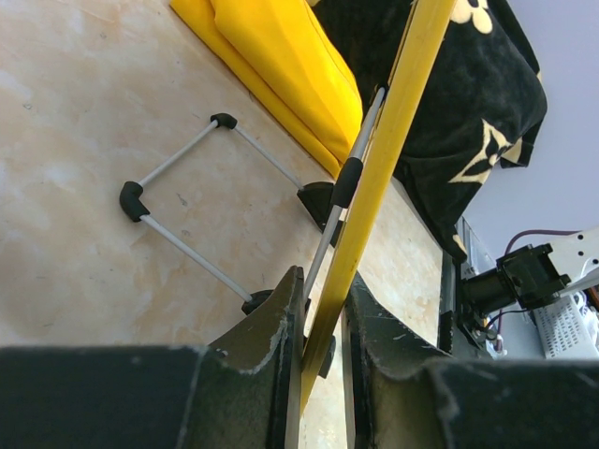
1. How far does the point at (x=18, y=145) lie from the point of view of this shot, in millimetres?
I'd say 211 millimetres.
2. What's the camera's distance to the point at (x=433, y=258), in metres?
Somewhere near 0.622 metres.
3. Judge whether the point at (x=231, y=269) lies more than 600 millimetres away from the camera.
no
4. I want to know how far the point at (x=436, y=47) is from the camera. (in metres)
0.075 metres, roughly.
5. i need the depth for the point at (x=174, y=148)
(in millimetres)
298 millimetres, roughly.
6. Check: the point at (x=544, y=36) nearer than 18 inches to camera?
no
